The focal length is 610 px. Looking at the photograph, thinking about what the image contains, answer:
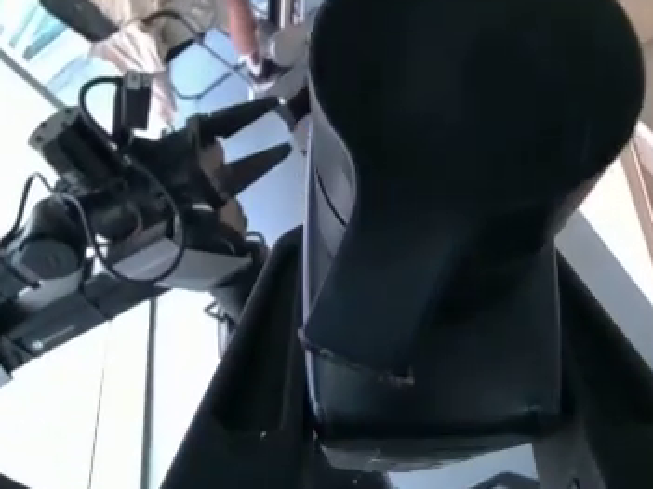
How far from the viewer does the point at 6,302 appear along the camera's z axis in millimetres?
642

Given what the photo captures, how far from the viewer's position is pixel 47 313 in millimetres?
646

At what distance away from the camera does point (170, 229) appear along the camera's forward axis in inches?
23.78

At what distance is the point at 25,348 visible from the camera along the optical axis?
2.161 feet

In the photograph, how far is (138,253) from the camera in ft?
1.986

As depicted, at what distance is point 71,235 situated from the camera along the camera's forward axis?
1.982 ft

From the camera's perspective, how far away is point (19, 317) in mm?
650
